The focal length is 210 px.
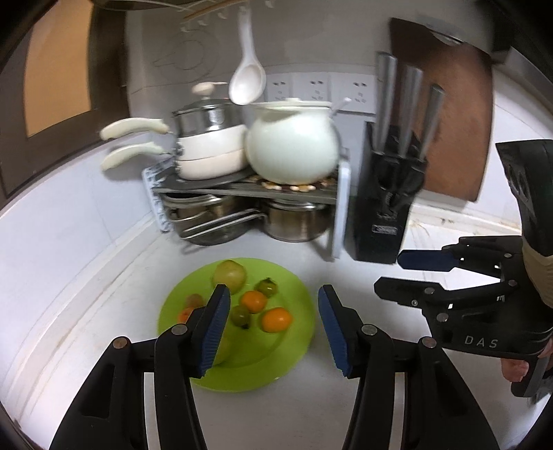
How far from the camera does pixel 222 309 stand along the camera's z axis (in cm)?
9.9

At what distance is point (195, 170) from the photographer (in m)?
0.356

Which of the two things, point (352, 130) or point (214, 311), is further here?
point (352, 130)

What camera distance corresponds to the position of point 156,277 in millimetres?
355

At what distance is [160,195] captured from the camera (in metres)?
0.406

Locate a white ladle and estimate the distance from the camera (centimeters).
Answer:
(247, 80), 31.5 centimeters

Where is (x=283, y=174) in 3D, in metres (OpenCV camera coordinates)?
(0.014, -0.087, 0.301)

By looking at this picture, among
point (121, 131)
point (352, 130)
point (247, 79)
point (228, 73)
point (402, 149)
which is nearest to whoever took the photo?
point (402, 149)

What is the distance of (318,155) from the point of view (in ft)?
0.916

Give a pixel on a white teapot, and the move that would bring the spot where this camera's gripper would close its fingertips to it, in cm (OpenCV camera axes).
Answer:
(292,145), offset (2.5, -15.5, 13.9)

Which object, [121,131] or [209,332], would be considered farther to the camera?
[121,131]

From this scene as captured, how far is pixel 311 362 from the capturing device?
0.221 m

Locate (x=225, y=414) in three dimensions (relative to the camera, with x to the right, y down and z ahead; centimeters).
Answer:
(-5.3, 19.8, 16.9)

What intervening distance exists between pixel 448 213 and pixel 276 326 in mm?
500

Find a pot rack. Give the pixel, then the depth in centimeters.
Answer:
[241, 188], 34.0 centimeters

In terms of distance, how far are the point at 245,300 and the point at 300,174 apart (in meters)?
0.193

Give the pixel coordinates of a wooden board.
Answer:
(459, 117)

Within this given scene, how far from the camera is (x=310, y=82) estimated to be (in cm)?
36.9

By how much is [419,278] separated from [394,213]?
131 mm

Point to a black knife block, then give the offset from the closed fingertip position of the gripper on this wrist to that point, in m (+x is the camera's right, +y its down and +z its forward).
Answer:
(386,193), offset (0.166, -0.095, 0.146)

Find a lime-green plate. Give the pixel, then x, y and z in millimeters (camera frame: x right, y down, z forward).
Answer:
(294,350), at (24, 135, 223)

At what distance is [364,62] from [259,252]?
0.456 m

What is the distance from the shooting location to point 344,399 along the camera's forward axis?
0.573 ft
